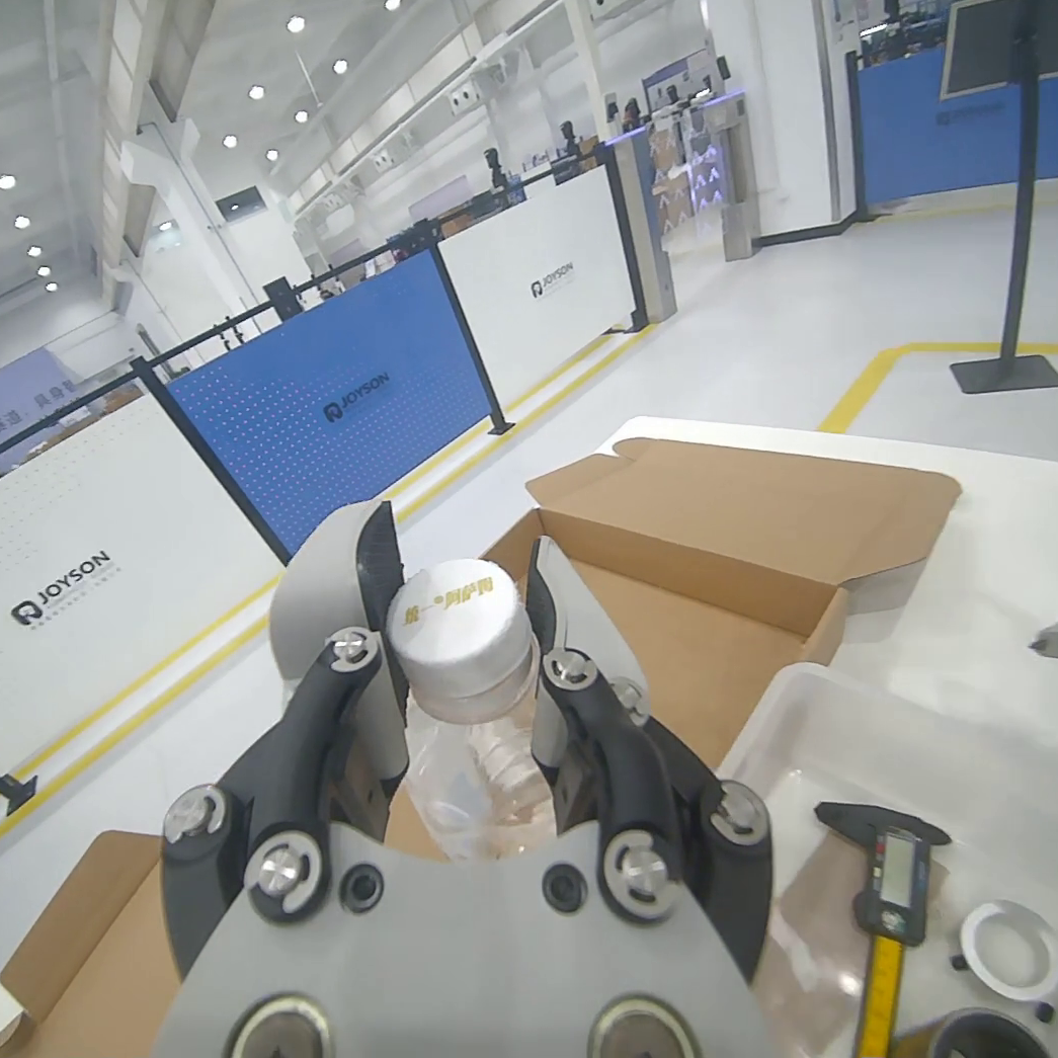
What width must the gripper clear to close on the white cap, in centimetres?
~3.1 centimetres
i need the depth for the white cap
Report lengths in centimetres.
~11.4 centimetres
